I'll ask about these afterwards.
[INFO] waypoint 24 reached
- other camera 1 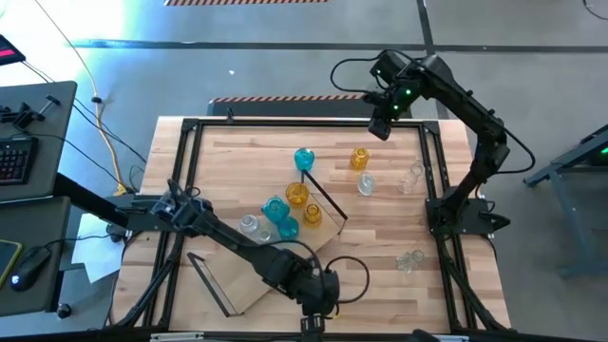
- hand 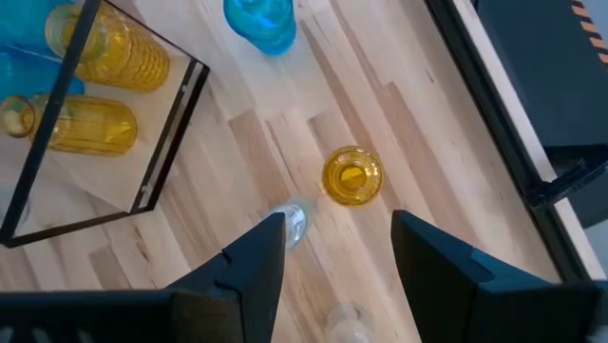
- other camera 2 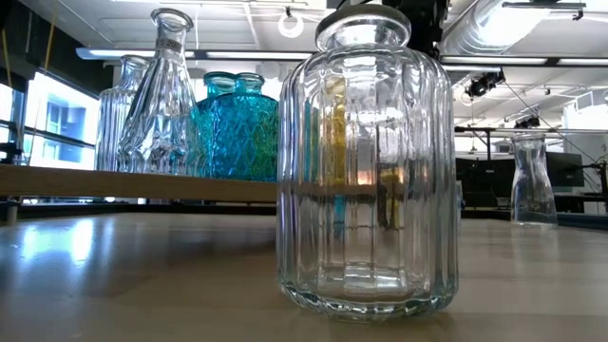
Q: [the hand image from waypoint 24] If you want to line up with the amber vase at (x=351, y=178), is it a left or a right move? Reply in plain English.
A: To reach the amber vase at (x=351, y=178), the hand has to go right.
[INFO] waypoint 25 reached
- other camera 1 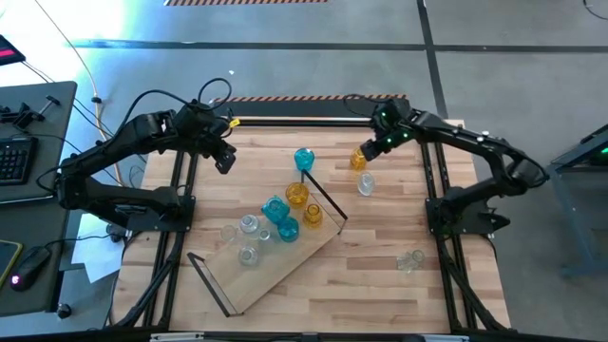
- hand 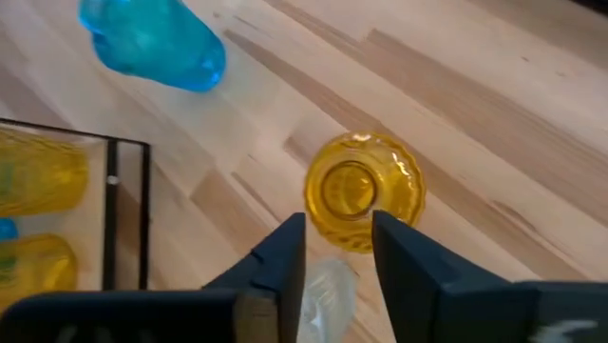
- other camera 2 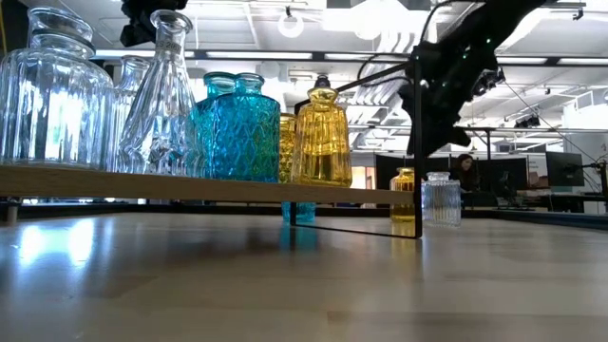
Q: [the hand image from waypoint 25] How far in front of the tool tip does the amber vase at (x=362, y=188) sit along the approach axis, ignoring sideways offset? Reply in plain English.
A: The fingertips would draw level with the amber vase at (x=362, y=188) after a forward move of 1.0 inches.
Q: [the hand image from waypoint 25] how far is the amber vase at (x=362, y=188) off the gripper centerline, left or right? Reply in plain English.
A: The off-center distance of the amber vase at (x=362, y=188) from the gripper centerline is 0.5 inches to the right.
